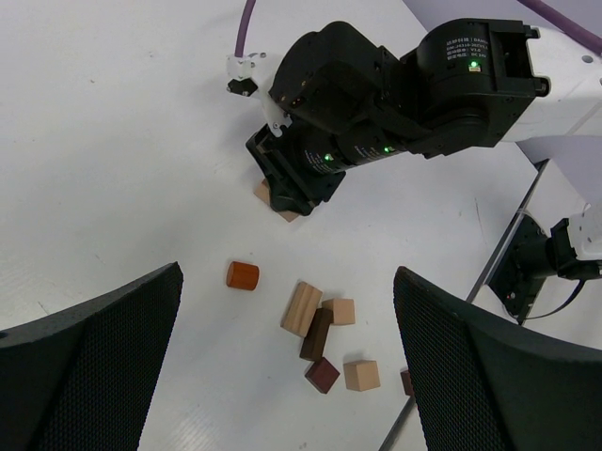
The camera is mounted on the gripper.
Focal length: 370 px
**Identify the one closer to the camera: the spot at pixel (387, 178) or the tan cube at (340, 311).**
The tan cube at (340, 311) is closer.

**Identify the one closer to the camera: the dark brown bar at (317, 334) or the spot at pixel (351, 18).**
The dark brown bar at (317, 334) is closer.

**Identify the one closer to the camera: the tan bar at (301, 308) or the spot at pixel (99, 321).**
The spot at pixel (99, 321) is closer.

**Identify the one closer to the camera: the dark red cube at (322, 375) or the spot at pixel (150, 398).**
The spot at pixel (150, 398) is closer.

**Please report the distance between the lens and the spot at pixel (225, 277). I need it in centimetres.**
I'd estimate 42.2 centimetres.

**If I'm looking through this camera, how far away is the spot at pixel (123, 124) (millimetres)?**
420 millimetres, roughly.

